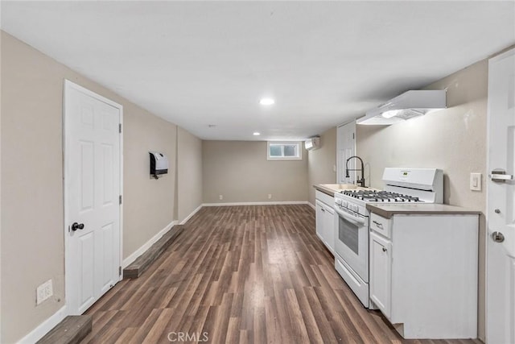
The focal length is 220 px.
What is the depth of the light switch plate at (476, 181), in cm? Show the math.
Endpoints: (475, 172), (475, 191)
True size ~ 14.8 cm
Size in the image = 191 - 172 = 19 px
Distance from the camera = focal length * true size / size in the image = 220 * 14.8 / 19 = 171.4 cm
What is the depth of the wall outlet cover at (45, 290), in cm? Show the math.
Endpoints: (51, 279), (36, 305)
True size ~ 22.2 cm
Size in the image = sqrt((51 - 36)**2 + (305 - 279)**2) = 30 px
Distance from the camera = focal length * true size / size in the image = 220 * 22.2 / 30 = 162.8 cm
